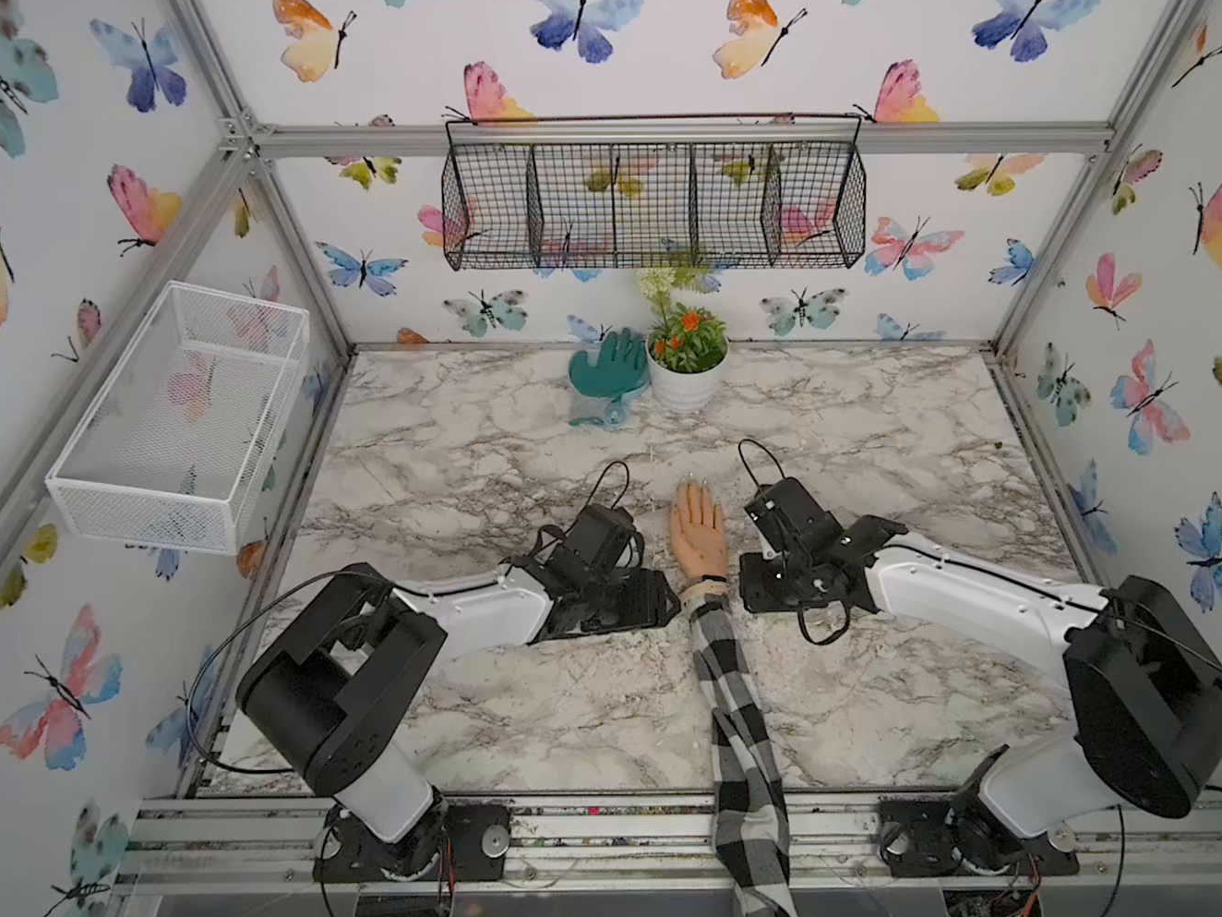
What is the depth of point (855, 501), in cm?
103.7
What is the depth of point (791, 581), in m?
0.732
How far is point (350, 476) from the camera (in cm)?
106.5
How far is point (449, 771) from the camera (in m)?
0.810
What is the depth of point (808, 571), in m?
0.670
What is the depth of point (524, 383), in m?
1.180
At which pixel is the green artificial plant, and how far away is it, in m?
(688, 340), 1.001 m
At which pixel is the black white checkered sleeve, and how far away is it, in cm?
(749, 825), 71.0 cm
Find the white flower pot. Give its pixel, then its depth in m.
(680, 392), 1.098 m
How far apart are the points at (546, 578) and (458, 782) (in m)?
0.305
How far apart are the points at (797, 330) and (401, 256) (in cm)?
69.1
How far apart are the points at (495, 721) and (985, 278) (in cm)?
102.2
